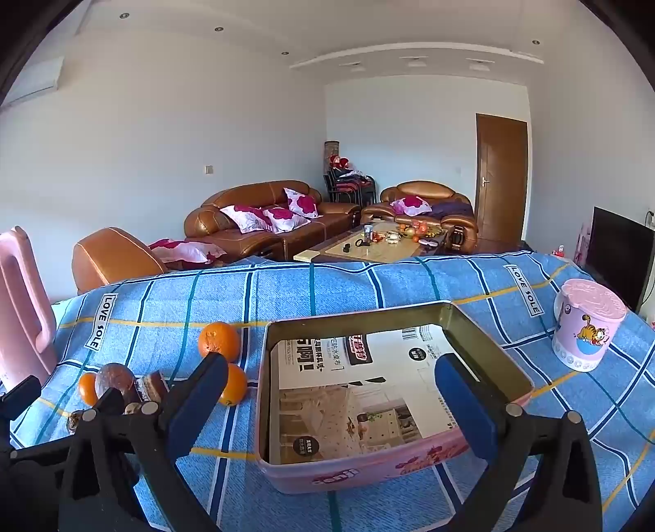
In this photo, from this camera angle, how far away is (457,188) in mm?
3521

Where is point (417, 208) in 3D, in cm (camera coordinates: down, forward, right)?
(-97.9, 310.8, 115.4)

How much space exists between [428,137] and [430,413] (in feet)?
14.229

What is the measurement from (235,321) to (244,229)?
6.294ft

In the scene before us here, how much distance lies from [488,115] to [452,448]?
4.612 metres

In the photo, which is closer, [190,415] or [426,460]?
[190,415]

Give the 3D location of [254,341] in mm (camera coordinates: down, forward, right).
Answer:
(68, 267, -85)

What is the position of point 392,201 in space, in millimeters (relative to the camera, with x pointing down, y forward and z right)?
(-1162, 3462, 907)

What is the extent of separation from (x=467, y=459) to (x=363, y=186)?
13.107 feet

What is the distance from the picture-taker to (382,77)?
324.6cm

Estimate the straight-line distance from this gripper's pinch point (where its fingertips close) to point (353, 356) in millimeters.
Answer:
128

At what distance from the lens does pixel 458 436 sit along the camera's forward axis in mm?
118

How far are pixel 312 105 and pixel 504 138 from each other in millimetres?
3281

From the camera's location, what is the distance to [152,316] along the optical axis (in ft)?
0.875

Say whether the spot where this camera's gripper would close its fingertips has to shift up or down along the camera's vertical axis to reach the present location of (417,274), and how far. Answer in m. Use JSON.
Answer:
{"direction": "up", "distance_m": 0.045}

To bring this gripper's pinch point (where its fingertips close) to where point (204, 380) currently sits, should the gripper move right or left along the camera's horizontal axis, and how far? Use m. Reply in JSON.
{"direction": "left", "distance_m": 0.047}

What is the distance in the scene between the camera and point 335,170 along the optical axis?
378.8 centimetres

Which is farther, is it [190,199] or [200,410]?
[190,199]

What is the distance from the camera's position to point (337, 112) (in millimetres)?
3836

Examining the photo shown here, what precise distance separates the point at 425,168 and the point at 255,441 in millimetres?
4314

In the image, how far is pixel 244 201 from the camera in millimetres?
2498

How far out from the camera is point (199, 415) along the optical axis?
7.0 centimetres

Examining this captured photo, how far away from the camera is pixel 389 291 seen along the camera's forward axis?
0.300m

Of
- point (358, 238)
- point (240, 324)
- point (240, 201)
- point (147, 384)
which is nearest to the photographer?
point (147, 384)

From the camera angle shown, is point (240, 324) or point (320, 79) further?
point (320, 79)

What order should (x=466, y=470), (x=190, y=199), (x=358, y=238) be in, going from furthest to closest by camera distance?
1. (x=190, y=199)
2. (x=358, y=238)
3. (x=466, y=470)

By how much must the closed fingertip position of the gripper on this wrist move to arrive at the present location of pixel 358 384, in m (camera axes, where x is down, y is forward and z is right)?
(0.058, 0.089, 0.025)
